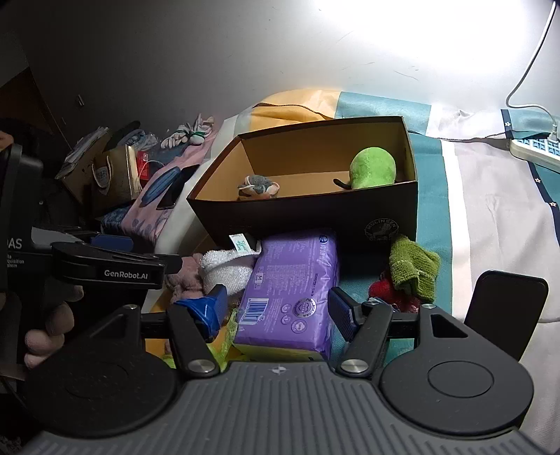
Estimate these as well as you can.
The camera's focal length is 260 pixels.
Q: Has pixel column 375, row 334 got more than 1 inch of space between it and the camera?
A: Yes
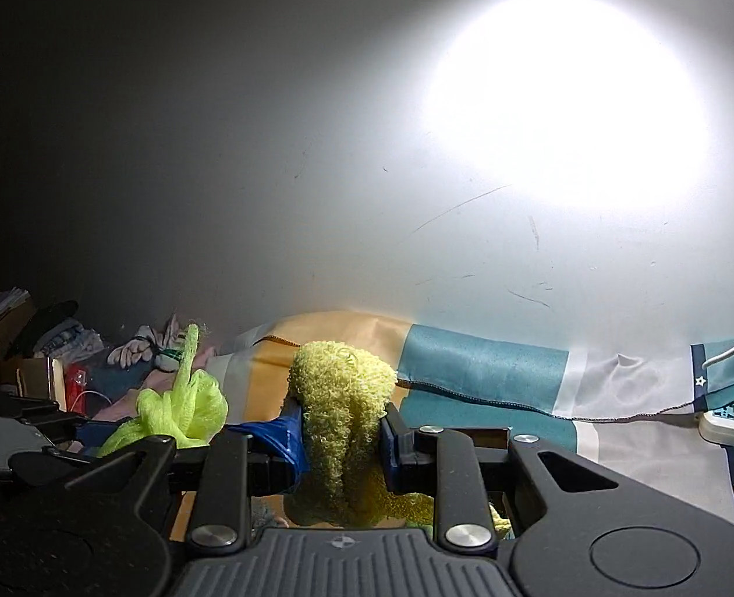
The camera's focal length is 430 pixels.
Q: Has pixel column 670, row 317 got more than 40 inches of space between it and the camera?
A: No
